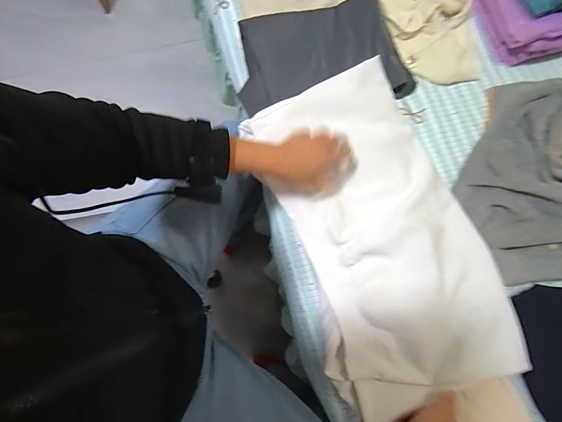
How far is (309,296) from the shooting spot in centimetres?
52.8

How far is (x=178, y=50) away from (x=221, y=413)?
4.437 feet

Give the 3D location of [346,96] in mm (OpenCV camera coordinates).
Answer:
(130, -228, 581)

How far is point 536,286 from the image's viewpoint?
55.9cm

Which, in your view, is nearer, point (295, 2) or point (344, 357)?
point (344, 357)

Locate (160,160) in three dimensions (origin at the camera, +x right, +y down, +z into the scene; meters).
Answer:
(-0.174, -0.071, 0.401)

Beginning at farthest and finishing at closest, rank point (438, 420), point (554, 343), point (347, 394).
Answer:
point (554, 343) → point (347, 394) → point (438, 420)

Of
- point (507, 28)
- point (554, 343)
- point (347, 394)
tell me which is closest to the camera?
point (347, 394)

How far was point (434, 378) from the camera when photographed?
1.504 ft

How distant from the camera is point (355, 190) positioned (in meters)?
0.550

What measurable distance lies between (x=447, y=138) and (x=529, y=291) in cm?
34.8

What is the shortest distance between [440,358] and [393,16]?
2.362 ft

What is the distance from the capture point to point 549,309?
534 mm

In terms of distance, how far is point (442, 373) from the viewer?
1.504 ft

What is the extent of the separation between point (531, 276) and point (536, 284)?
45mm

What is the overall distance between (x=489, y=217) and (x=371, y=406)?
419 millimetres

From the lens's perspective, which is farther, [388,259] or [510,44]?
[510,44]

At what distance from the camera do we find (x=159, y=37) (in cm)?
126.1

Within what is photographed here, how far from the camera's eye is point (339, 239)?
50.9cm

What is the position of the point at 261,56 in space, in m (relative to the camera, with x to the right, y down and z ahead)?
(-0.043, -0.324, 0.609)

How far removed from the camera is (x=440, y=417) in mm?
404

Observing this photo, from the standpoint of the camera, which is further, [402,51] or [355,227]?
[402,51]

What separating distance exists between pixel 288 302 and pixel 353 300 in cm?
14.0
